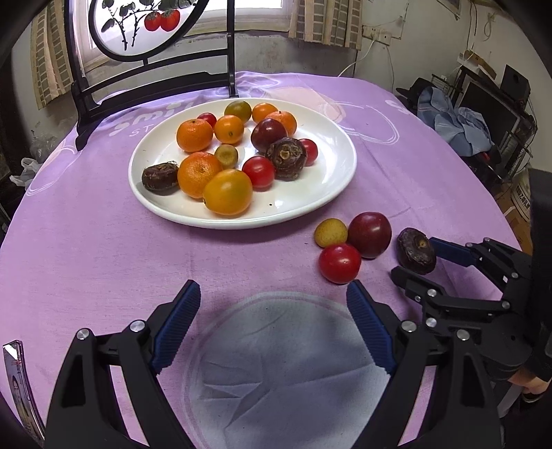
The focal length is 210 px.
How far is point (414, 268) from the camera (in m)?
0.157
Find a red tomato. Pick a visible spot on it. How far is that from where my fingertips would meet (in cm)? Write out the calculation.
Where the fingertips would meet: at (272, 283), depth ≈ 13.1 cm
Red tomato: at (338, 261), depth ≈ 14.5 cm
Ahead = object depth - fingertip depth = 14.5 - 13.1 = 1.4 cm
Right of the fingertips ≈ 4.7 cm
Down from the fingertips ≈ -1.1 cm
Distance = √(ahead² + right² + down²) = √(1.4² + 4.7² + (-1.1)²) = 5.0 cm
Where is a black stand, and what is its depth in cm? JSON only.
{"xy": [185, 83], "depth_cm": 32.4}
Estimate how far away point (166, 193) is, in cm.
19.0
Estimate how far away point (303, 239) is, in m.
0.182
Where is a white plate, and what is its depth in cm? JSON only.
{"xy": [288, 200], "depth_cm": 19.6}
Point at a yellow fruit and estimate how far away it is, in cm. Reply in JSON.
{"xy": [330, 231], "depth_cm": 16.7}
